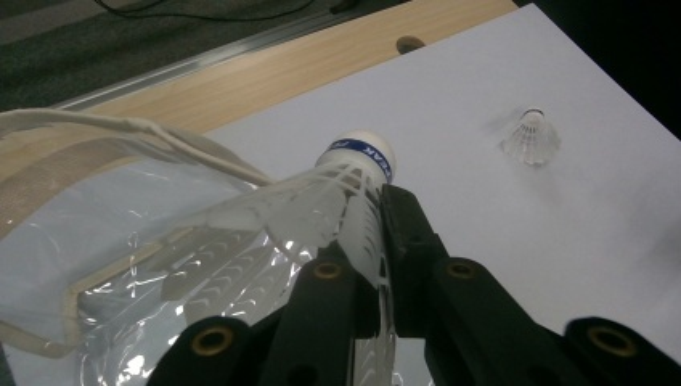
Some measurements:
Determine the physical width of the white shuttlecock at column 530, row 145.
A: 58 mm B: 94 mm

A

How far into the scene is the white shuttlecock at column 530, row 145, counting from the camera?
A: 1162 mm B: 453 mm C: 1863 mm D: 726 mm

B

